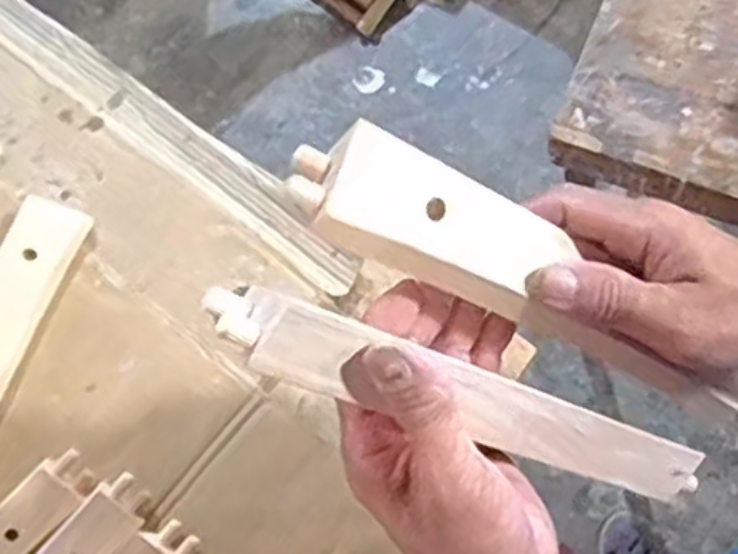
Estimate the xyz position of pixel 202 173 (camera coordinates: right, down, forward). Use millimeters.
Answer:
(-136, -89, 783)

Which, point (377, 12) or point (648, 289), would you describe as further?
point (377, 12)

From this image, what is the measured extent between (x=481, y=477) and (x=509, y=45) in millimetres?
1446

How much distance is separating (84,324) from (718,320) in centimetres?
54.2

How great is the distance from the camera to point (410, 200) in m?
0.370

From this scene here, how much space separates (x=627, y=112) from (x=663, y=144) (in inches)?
1.66

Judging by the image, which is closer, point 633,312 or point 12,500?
point 633,312

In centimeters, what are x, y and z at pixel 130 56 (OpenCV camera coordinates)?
(-47.4, -45.4, 190.0)

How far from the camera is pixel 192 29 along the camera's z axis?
1.846 m

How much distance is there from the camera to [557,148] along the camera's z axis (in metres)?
0.738

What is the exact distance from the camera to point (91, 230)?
783mm

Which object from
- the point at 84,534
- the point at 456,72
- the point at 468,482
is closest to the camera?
the point at 468,482

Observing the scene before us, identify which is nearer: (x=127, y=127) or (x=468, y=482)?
(x=468, y=482)

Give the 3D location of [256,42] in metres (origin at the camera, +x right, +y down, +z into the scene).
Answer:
(-0.216, -0.471, 1.808)

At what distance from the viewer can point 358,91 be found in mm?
1698

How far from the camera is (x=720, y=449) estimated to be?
1.342 metres

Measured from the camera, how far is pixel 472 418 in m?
0.391

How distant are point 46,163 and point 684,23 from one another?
0.565 m

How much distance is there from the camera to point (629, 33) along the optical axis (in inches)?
29.29

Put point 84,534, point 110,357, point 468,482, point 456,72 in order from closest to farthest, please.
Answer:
point 468,482, point 84,534, point 110,357, point 456,72

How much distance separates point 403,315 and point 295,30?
4.854 ft

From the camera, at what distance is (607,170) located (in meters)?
0.733

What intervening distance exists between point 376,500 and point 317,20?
1518 millimetres
